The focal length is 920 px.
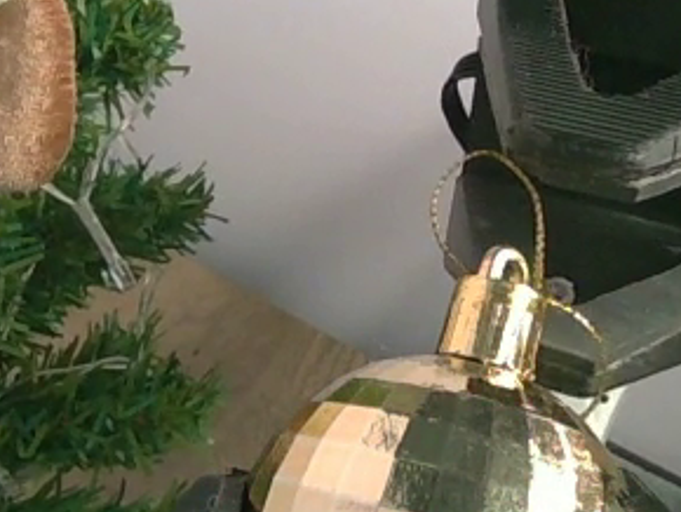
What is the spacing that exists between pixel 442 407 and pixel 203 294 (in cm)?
75.3

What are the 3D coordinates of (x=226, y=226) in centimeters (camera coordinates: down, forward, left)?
(-3.0, 91.6, 11.0)

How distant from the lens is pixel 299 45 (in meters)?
0.835

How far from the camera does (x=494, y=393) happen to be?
0.087 metres

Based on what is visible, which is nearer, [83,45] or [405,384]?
[405,384]

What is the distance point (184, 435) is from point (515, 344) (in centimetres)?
25.1

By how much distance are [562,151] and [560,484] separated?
1.49 inches

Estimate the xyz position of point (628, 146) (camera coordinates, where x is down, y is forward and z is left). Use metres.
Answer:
(-0.012, 0.101, -0.032)

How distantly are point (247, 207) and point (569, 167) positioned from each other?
81.2 centimetres

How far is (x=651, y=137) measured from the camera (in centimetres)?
10.3

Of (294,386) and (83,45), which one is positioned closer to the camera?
(83,45)

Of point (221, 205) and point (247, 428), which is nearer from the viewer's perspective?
point (247, 428)

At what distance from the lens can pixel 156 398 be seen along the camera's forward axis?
0.286m

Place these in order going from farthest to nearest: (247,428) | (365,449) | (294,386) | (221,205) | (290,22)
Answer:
(221,205), (290,22), (294,386), (247,428), (365,449)

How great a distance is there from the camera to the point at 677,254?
0.163 metres

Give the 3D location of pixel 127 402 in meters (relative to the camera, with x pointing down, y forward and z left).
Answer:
(0.042, 0.277, 0.061)

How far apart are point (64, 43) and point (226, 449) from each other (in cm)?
50.9

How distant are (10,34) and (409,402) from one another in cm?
13.7

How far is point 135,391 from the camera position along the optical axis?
28.2 centimetres

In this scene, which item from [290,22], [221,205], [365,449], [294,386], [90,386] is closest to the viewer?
[365,449]

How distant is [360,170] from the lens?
0.864 m

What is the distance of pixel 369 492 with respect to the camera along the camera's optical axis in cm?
8.0

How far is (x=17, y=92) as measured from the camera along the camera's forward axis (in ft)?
0.624
